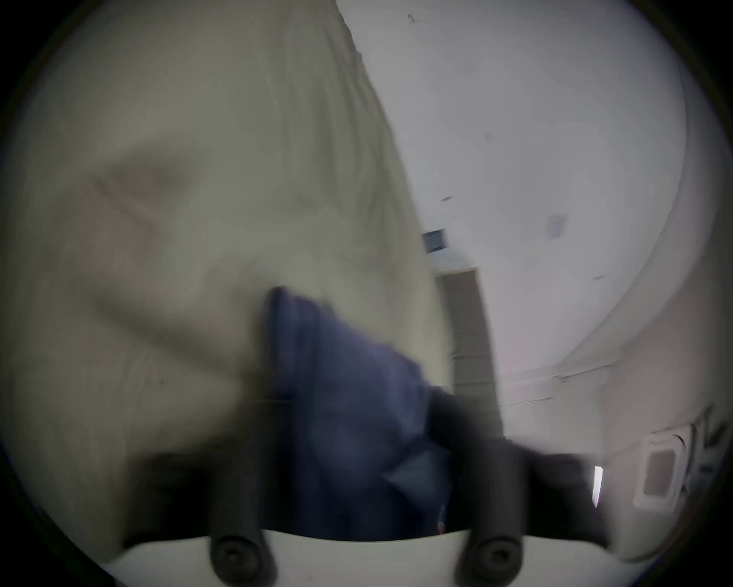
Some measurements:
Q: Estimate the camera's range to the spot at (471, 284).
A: 1.36 m.
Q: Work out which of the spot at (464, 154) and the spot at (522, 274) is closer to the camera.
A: The spot at (464, 154).
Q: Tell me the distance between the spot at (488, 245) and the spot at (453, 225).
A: 0.33 m.
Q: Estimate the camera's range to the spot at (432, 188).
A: 1.08 m.
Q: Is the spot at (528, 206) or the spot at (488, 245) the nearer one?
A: The spot at (528, 206).
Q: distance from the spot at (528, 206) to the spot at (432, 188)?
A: 0.63 m.
